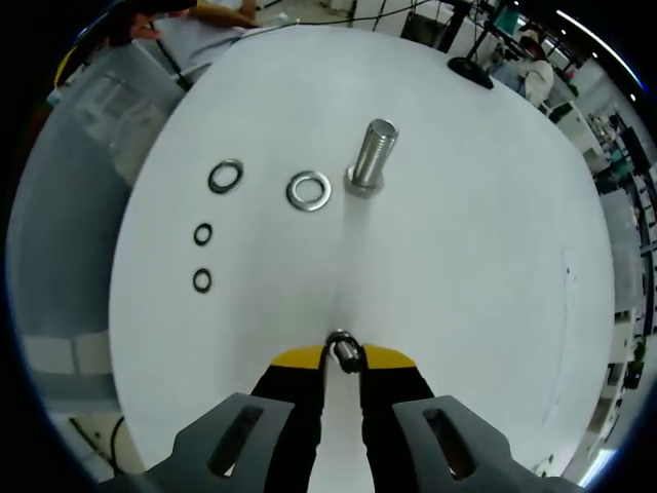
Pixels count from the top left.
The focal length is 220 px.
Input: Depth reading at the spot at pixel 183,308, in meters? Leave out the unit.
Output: 0.135
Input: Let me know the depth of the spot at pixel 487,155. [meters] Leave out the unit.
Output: 0.206
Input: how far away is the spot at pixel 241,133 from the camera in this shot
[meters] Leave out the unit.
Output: 0.176
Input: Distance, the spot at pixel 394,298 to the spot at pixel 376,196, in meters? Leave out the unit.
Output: 0.082
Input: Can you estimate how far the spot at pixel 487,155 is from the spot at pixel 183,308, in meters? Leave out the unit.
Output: 0.358
